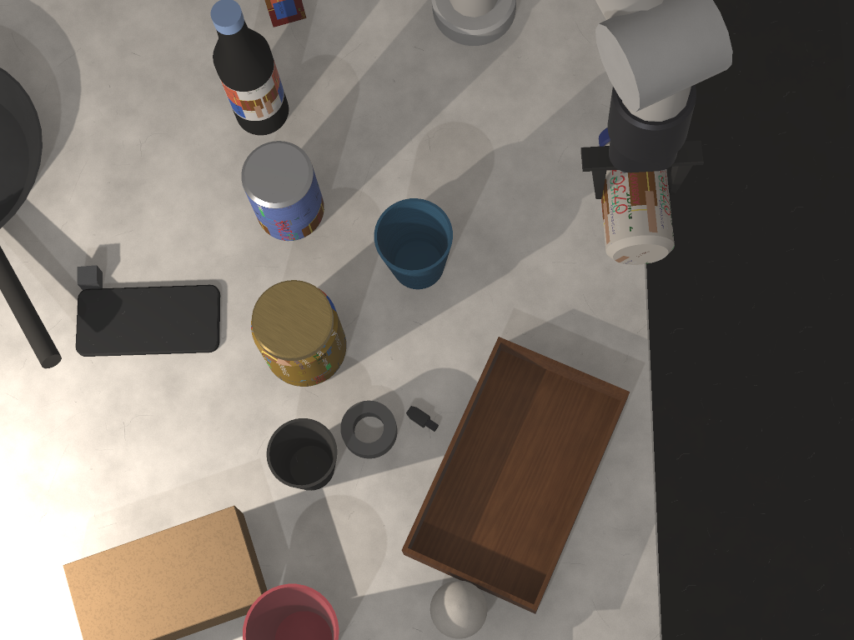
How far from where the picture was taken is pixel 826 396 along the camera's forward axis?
7.456 feet

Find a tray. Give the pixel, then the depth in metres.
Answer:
[515,474], 1.559 metres

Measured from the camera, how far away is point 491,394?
5.197 ft

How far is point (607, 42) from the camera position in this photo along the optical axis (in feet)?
3.722

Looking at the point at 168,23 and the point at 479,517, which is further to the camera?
the point at 168,23

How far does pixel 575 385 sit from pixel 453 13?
0.435 m

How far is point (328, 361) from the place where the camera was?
5.058 ft

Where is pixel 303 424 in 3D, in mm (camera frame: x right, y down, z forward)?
(-124, 105, 1520)

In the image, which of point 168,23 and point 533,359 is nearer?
point 533,359

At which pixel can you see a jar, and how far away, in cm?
(636, 214), 135.5 cm

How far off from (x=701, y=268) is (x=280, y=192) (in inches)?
38.58

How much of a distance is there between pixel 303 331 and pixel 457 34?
403mm

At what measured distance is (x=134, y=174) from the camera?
5.495 ft

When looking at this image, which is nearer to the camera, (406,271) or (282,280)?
(406,271)

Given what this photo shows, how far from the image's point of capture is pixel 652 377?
2.293m

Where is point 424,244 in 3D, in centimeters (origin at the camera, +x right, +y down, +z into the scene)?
(-0.3, -8.1, 163.2)

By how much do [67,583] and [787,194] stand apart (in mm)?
1341

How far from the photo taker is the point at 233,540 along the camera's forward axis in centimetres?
150.0

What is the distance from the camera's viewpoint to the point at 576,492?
5.089ft
